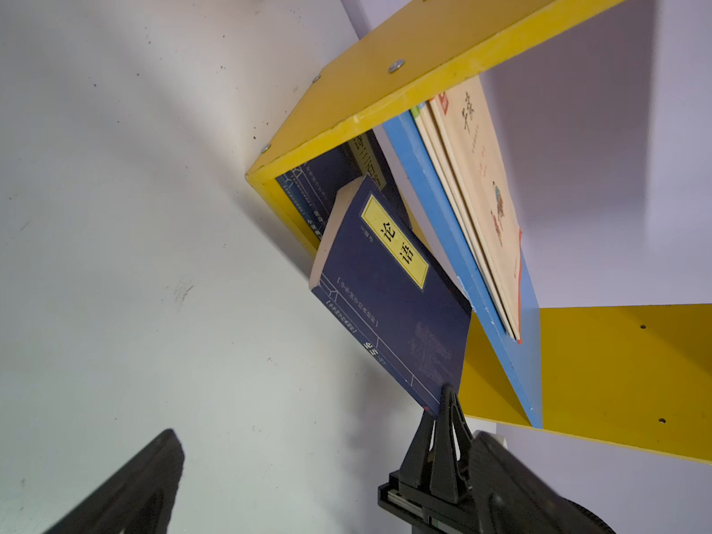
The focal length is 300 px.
**Can you tell how far pixel (x=356, y=225) is from the camera? Answer in centimeters. Say it as you would aloud.**
Twenty-four centimetres.

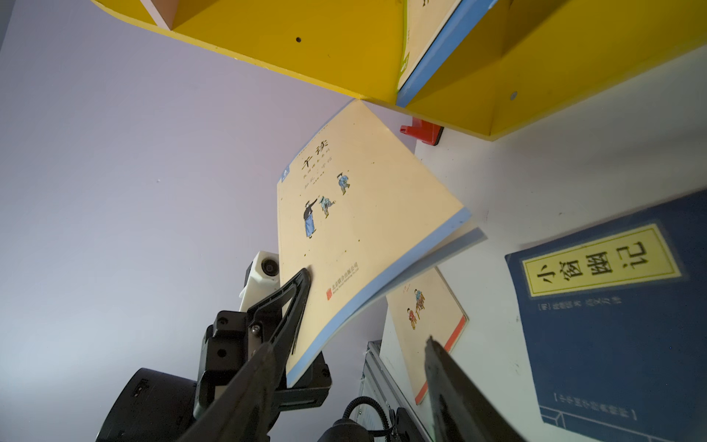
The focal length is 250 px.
**Can you tell how far pixel (x=188, y=24) is from the camera? Answer in centimeters. Say it as you would aloud.**
Twenty-six centimetres.

